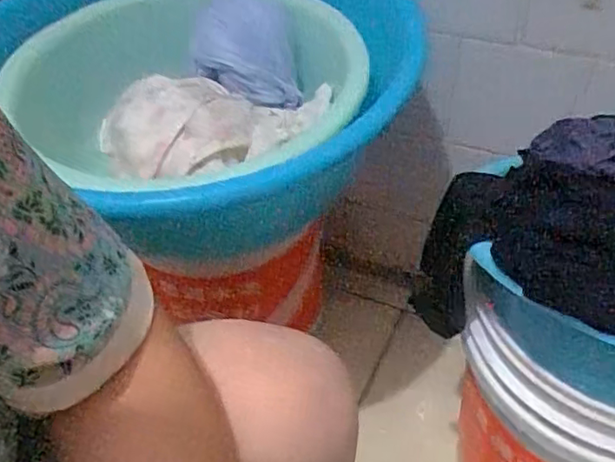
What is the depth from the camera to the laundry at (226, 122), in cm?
61.4
